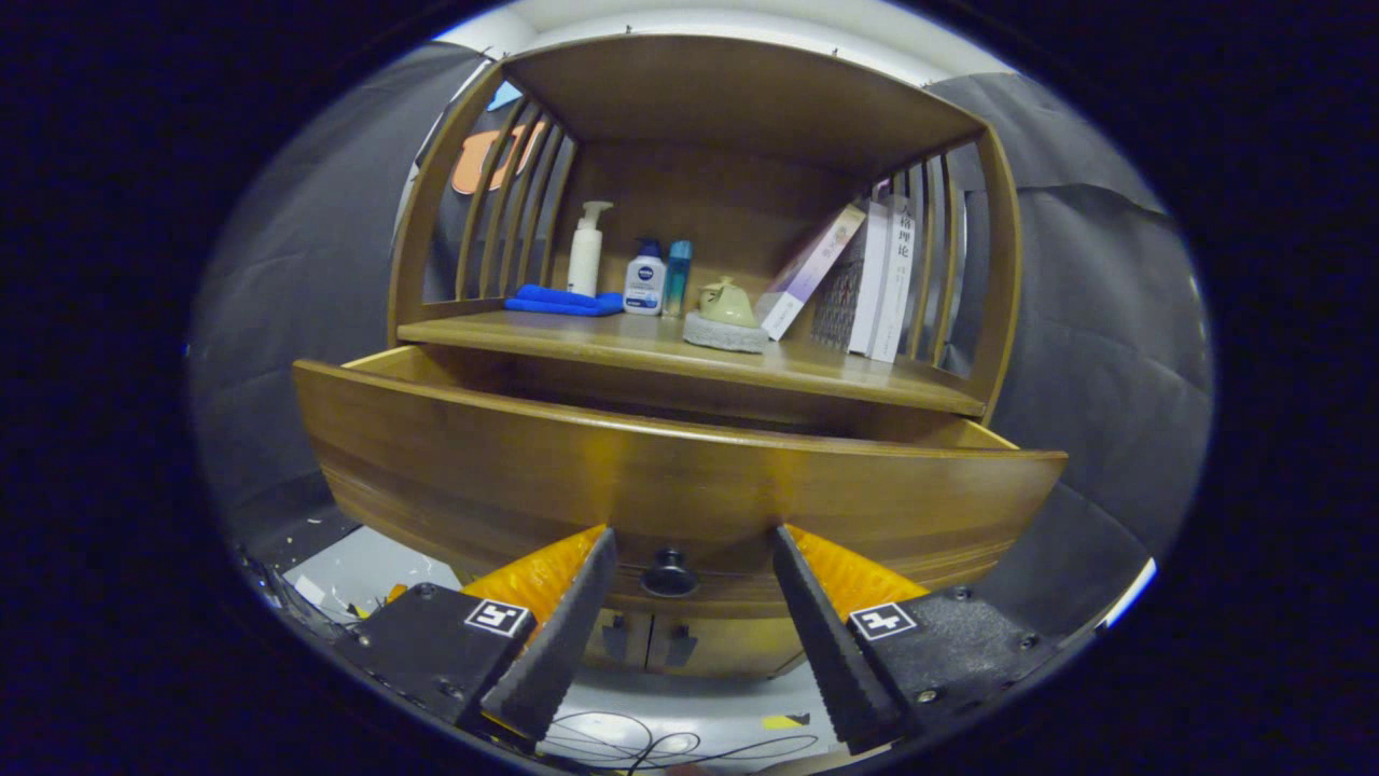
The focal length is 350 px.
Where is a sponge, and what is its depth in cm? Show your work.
Pixel: (706, 332)
Edge pixels: (685, 325), (765, 344)
Size in pixels = sqrt((765 - 685)**2 + (344 - 325)**2) = 82 px
True size ~ 6.7 cm
Distance from the camera = focal length * true size / size in pixels = 350 * 6.7 / 82 = 28.6 cm
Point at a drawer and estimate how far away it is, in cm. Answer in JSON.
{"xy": [490, 451], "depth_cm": 12.7}
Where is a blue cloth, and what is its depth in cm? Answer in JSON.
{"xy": [539, 300], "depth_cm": 40.7}
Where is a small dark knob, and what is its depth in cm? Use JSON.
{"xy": [668, 580], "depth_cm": 12.7}
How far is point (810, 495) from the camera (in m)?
0.14
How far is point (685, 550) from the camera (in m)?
0.14
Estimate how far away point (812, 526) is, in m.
0.14
